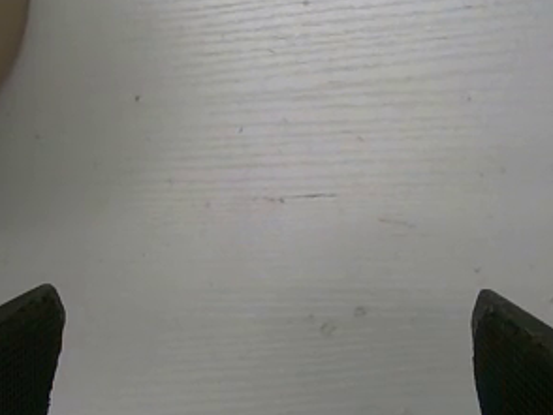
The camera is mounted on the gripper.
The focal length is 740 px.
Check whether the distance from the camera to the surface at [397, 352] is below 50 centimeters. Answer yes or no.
yes

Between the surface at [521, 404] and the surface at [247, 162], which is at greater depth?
the surface at [247, 162]

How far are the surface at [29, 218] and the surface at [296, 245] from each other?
about 11.9 centimeters

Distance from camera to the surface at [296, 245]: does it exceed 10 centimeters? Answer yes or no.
yes

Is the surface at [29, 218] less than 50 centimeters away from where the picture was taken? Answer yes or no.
yes

